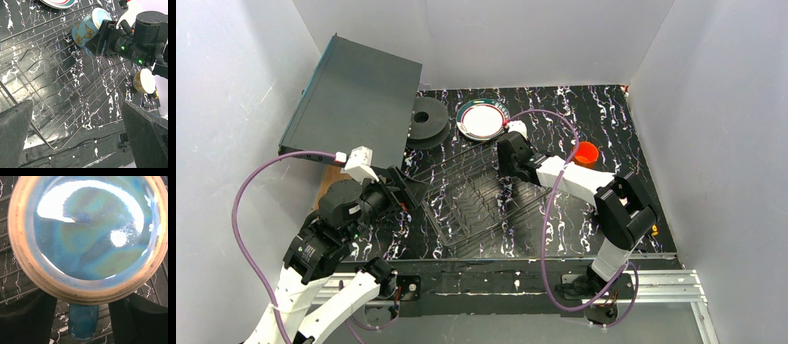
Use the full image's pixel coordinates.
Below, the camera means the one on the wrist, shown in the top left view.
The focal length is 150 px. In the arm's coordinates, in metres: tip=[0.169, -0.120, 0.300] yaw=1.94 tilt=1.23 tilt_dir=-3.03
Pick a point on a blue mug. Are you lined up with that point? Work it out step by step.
Blue mug: pixel (86, 29)
Where the gripper would land, going straight down: (10, 117)
Offset right in the picture ~ 0.163 m
Offset up in the picture ~ 0.260 m
Picture right, in the arm's axes = (cos(yaw), sin(yaw)) = (cos(1.94), sin(1.94)) = (-0.361, 0.933)
Picture up, in the arm's axes = (-sin(yaw), cos(yaw)) = (-0.933, -0.361)
Move = offset right * picture right + offset up * picture up = 0.163 * (-0.361, 0.933) + 0.260 * (-0.933, -0.361) = (-0.301, 0.058) m
New position = tip + move = (0.169, -0.120) + (-0.301, 0.058) = (-0.132, -0.062) m
Distance to move = sqrt((-0.301)**2 + 0.058**2) = 0.307 m
Lined up (within 0.02 m)? 0.307 >= 0.02, so no
